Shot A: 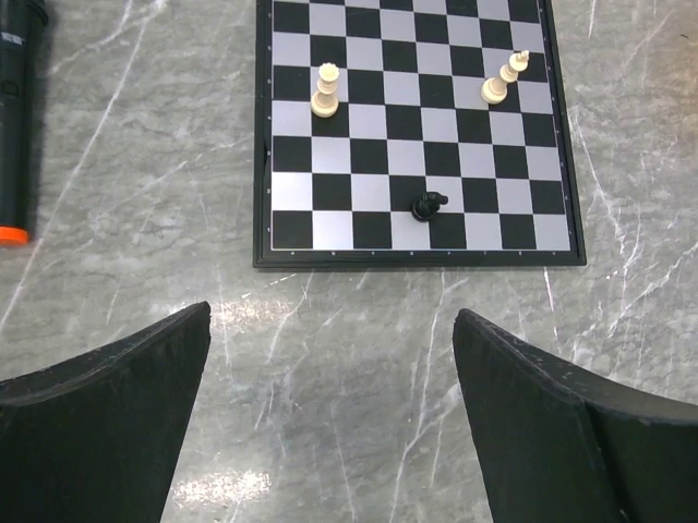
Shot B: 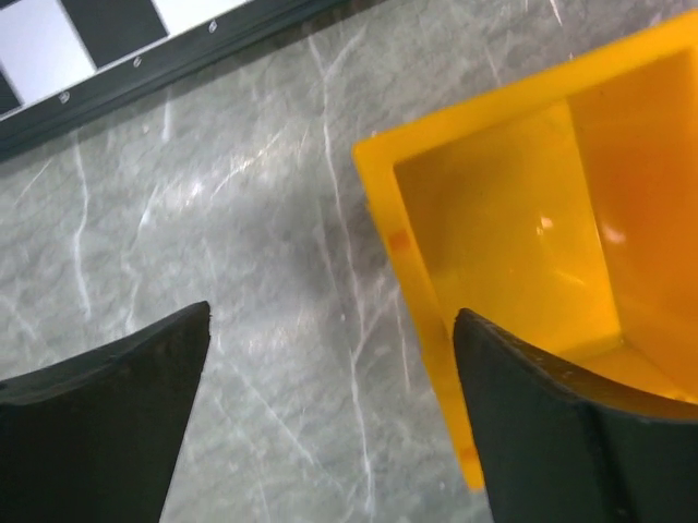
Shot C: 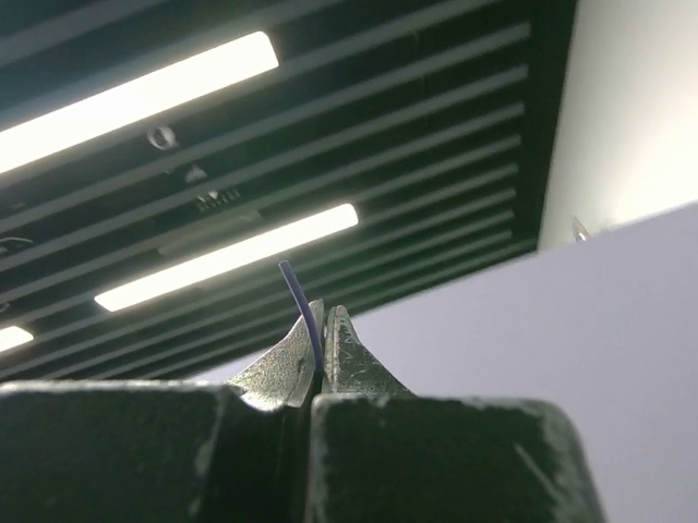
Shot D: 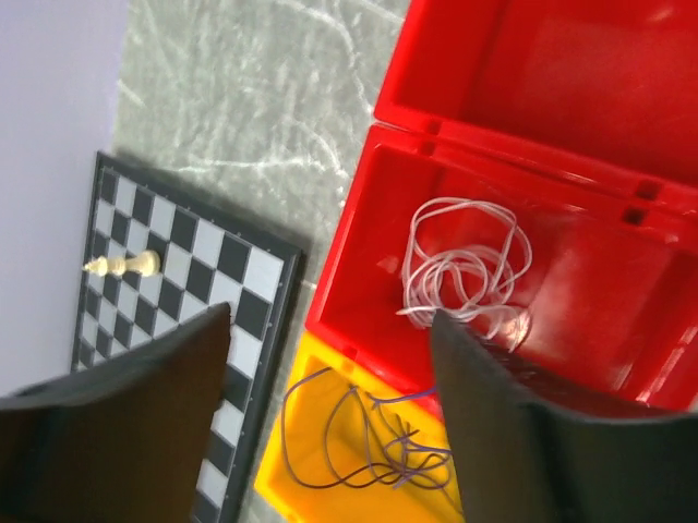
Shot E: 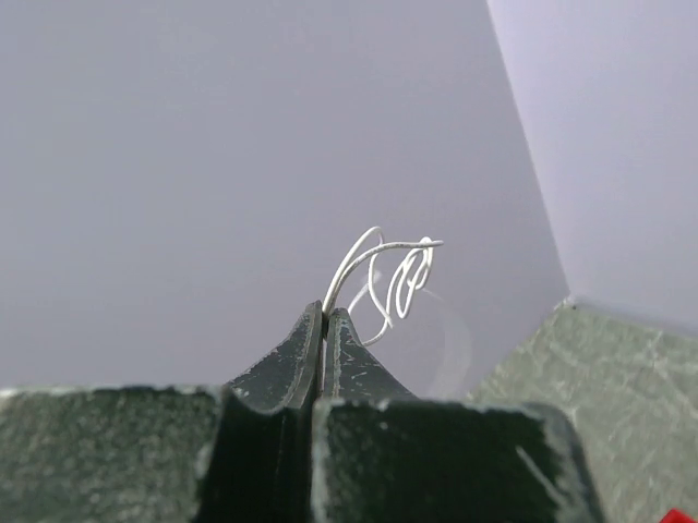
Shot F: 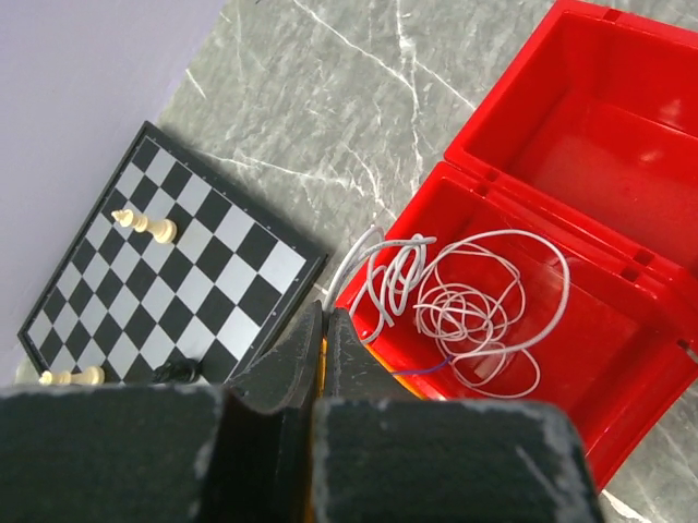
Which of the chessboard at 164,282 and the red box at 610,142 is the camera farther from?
The chessboard
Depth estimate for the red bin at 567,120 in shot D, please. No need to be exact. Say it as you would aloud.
Nine inches
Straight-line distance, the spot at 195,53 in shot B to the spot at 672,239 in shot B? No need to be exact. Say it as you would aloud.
Eight inches
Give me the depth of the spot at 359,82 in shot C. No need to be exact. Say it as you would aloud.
Fifty-five inches
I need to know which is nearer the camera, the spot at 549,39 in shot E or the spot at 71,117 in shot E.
The spot at 71,117 in shot E
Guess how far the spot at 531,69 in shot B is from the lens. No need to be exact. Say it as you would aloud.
Eight inches
